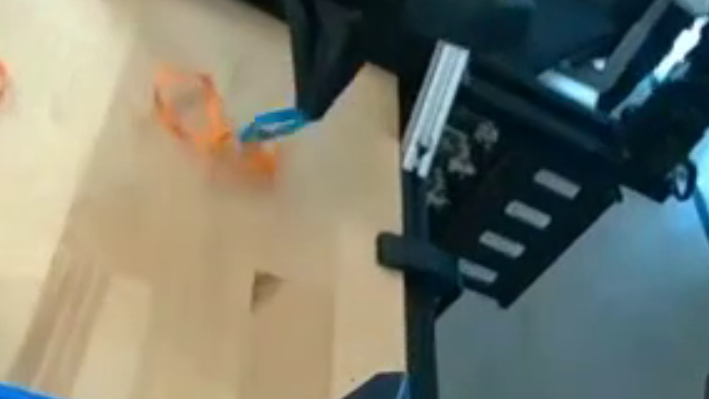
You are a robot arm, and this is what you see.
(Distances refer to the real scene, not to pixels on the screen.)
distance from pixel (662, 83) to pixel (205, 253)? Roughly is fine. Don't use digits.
Four hundred fifty-two millimetres.
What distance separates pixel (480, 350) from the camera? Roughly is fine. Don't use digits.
One thousand seven hundred thirty-two millimetres.
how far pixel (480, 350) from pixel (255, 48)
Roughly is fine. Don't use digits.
One thousand two hundred seventy millimetres.
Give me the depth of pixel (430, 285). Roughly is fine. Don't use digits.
Five hundred one millimetres.
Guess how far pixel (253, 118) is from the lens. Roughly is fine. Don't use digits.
Five hundred thirty-two millimetres.
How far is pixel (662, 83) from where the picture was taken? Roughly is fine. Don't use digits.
Six hundred ninety-four millimetres.
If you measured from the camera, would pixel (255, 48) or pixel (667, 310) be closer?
Pixel (255, 48).
